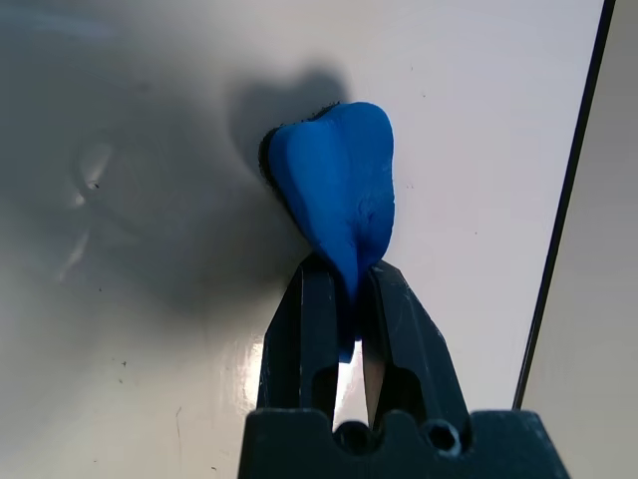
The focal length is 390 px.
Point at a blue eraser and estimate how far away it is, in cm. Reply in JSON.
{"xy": [337, 194], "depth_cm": 10.6}
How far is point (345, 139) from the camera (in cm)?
10.5
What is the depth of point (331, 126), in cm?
10.3
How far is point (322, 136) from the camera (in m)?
0.102
